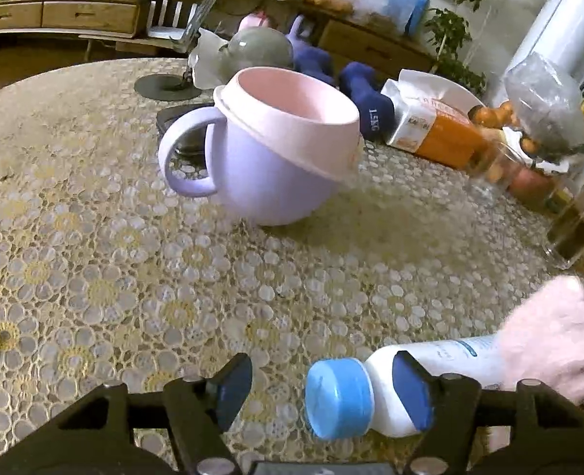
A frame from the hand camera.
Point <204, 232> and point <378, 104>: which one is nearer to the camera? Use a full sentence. Of point <204, 232> and point <378, 104>, the one in front from the camera's view is point <204, 232>.
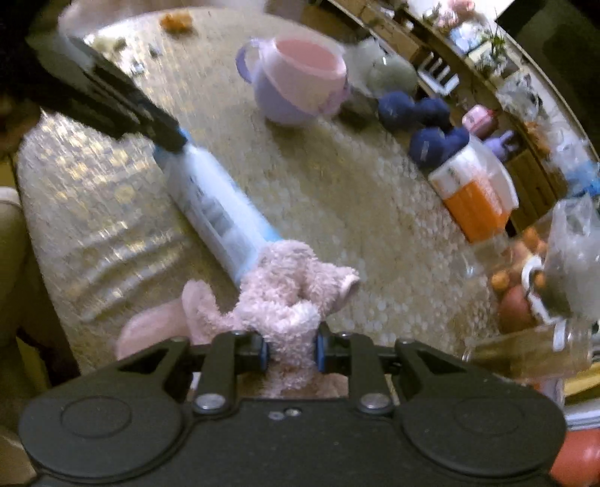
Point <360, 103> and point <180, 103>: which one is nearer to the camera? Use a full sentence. Of point <360, 103> and point <180, 103>, the one in front from the camera's view is point <180, 103>.
